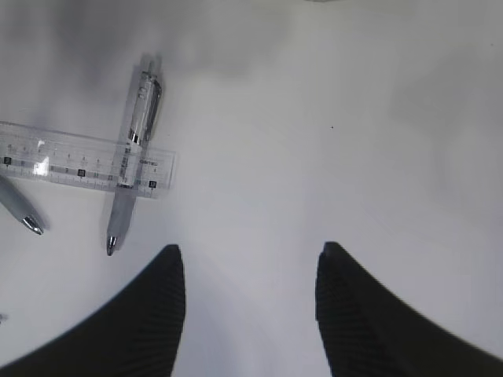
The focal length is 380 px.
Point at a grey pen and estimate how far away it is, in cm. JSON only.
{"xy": [12, 199], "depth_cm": 27.9}
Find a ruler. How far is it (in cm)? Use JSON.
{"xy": [74, 160], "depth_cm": 27.9}
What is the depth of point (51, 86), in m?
0.282
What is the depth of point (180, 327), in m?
0.110
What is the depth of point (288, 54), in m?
0.298
